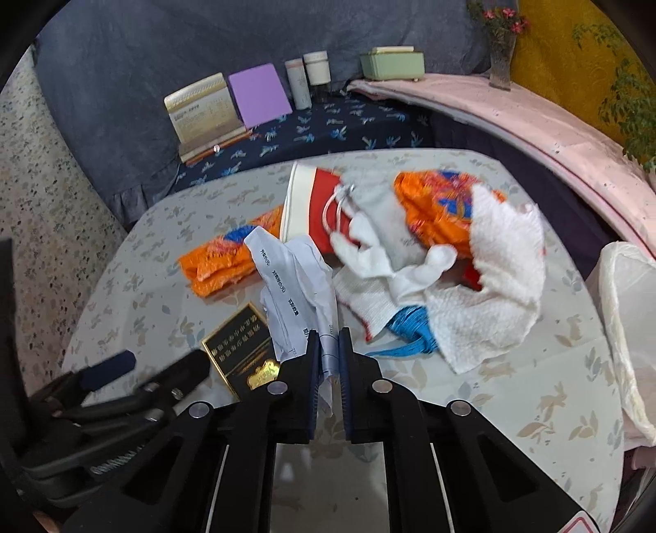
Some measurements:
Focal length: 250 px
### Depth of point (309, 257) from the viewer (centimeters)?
14.9

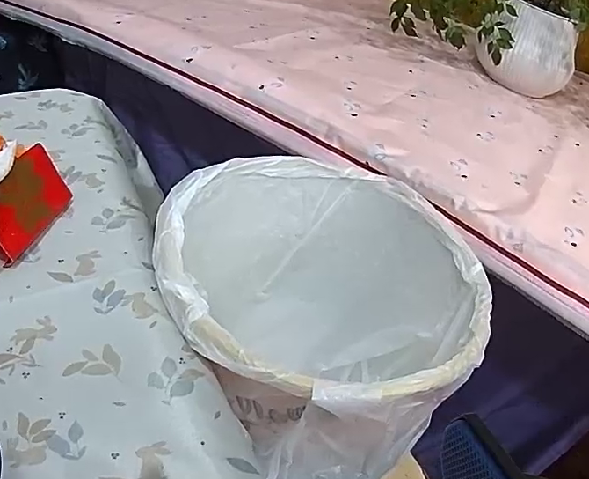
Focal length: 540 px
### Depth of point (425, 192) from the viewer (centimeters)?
46.4

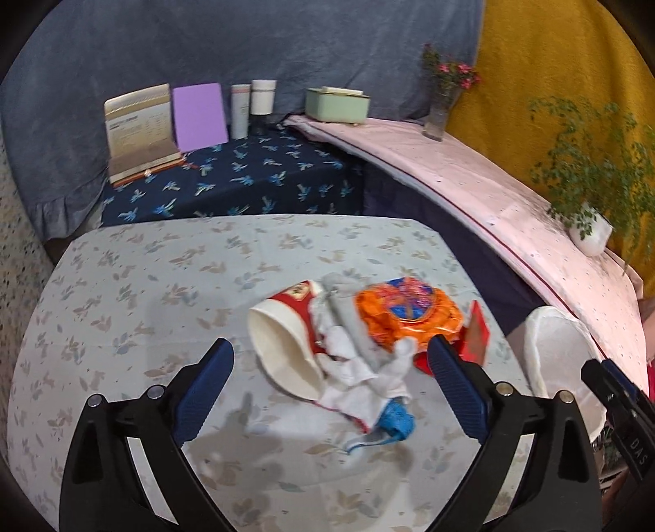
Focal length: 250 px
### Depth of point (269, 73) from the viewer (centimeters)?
64.7

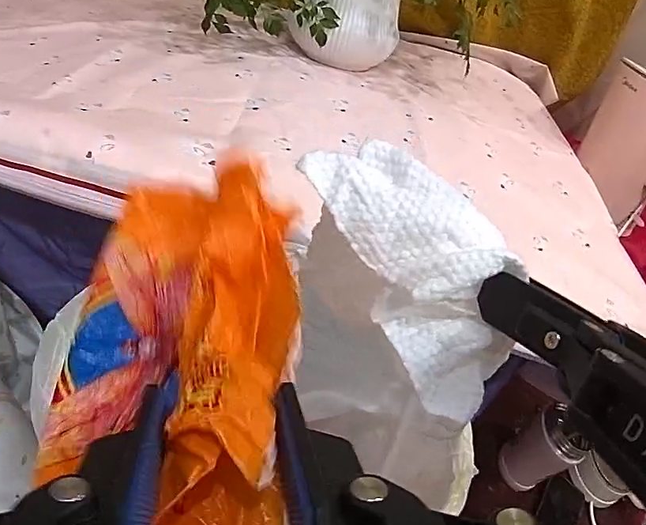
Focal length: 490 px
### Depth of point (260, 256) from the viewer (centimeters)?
14.2

